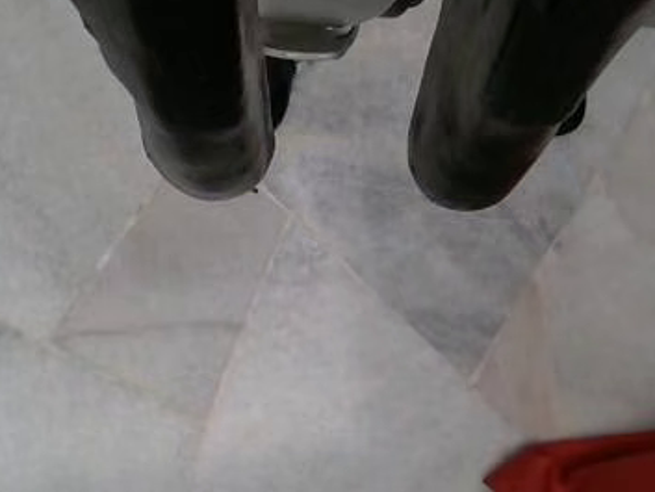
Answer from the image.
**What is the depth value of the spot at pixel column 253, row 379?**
61.3 centimeters.

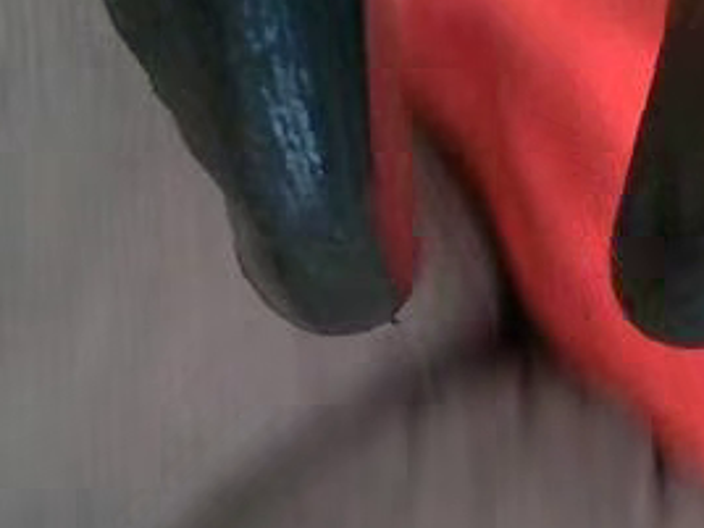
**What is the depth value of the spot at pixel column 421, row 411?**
26.5 centimeters.

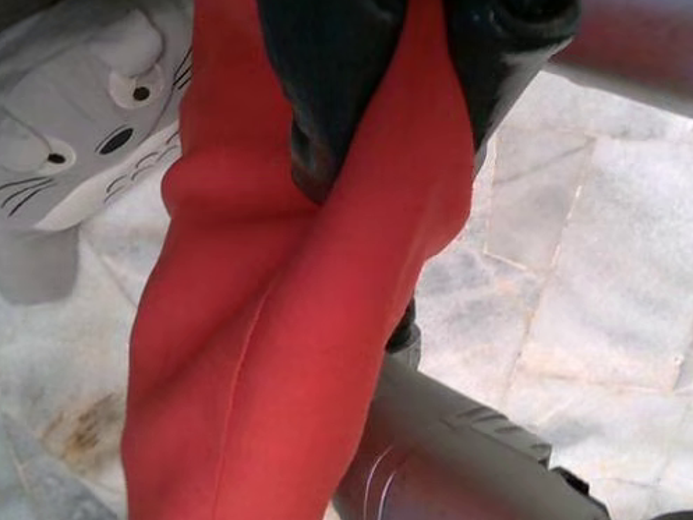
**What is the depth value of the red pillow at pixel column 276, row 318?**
7.2 centimeters.

